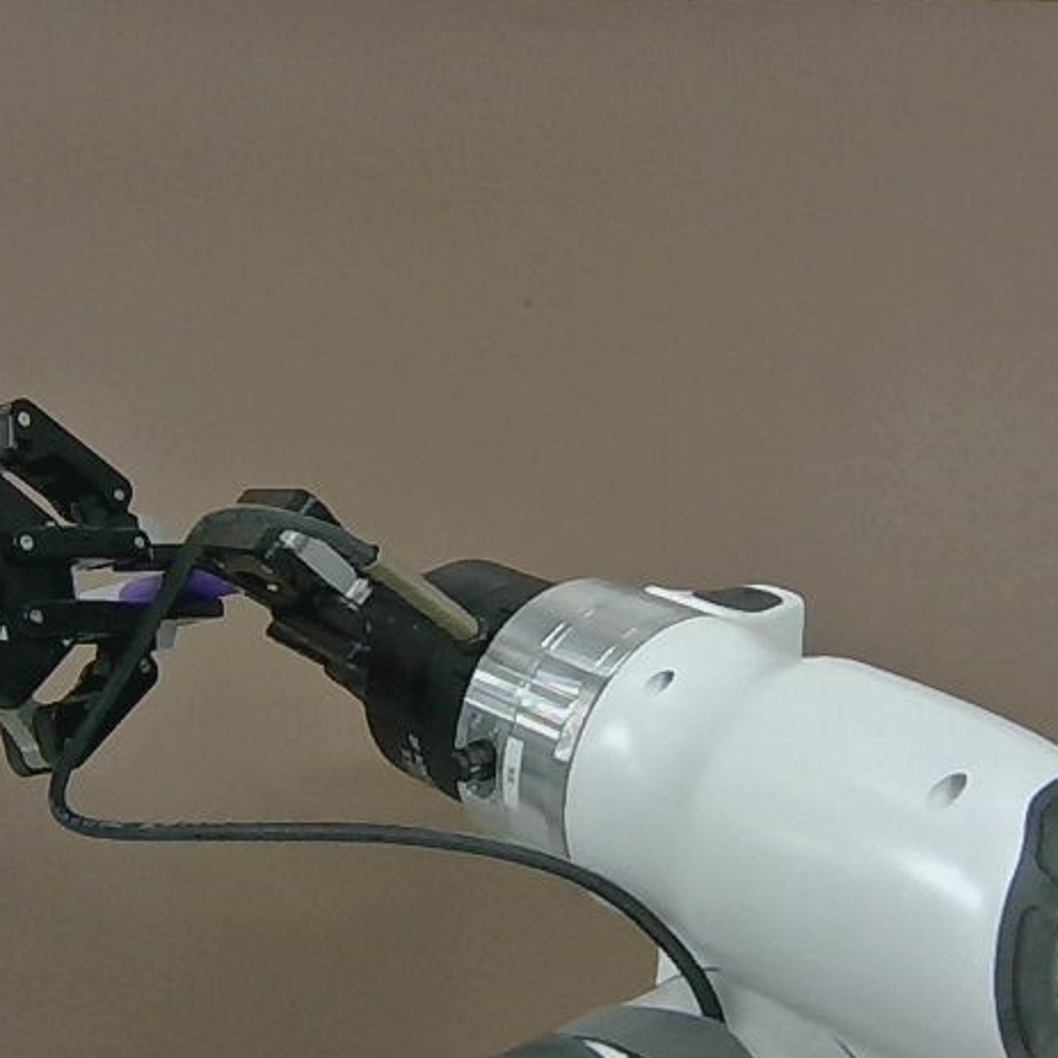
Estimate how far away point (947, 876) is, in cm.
34.3
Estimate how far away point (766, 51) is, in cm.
93.2
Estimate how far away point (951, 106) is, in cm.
92.8
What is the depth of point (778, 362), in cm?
90.2
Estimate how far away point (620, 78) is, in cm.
93.3
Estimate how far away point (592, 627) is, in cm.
43.6
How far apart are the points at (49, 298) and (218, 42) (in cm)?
18.4
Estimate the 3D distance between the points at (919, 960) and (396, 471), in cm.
59.0
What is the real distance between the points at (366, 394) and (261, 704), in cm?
18.6
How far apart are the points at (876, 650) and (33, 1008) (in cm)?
50.5
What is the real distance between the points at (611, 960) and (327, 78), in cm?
53.7
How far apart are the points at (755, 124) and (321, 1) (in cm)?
26.8
